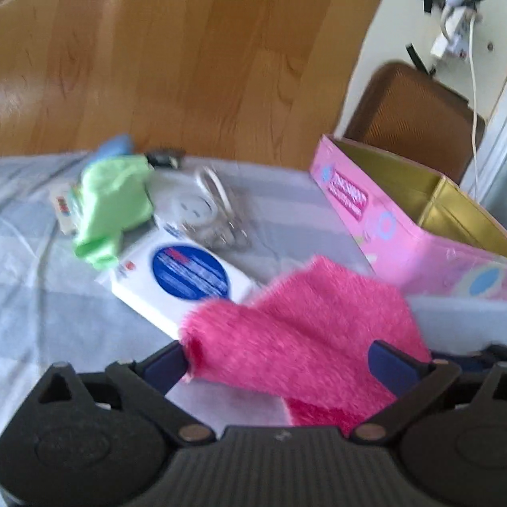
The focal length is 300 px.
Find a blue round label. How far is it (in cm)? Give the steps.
Pixel: (183, 276)
Endpoints: (152, 273), (226, 273)
Apparent span = 226 - 152 = 74 px
Real span ≈ 5.6 cm
Distance = focal length × real span / apparent span = 300 × 5.6 / 74 = 22.7 cm
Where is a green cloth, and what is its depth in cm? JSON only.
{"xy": [111, 200], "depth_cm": 20.5}
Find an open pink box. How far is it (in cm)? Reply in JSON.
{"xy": [427, 240], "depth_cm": 23.5}
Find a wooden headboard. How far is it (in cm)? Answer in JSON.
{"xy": [155, 72], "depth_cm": 32.8}
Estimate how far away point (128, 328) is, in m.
0.173
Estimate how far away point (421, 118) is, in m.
0.485
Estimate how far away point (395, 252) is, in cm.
26.8
